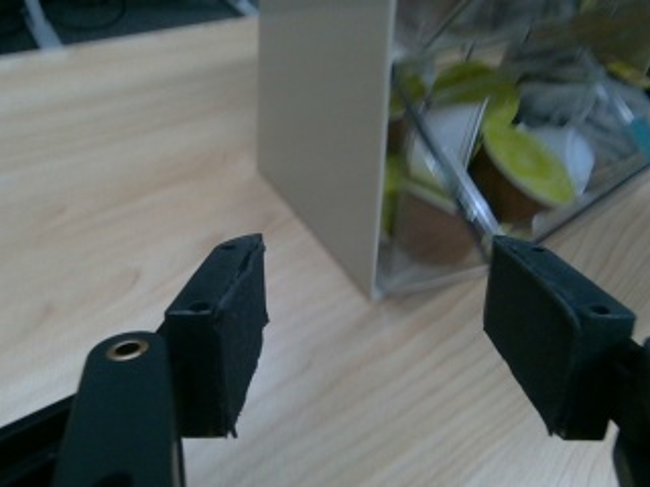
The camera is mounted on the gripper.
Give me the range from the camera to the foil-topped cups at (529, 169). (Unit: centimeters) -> 19.5 centimeters
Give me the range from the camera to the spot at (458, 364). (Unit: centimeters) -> 22.9 centimeters
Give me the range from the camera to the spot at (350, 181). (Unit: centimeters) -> 21.6 centimeters
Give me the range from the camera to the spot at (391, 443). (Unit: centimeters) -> 20.0 centimeters
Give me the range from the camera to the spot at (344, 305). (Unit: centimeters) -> 24.3 centimeters
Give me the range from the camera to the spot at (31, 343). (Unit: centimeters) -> 20.5 centimeters
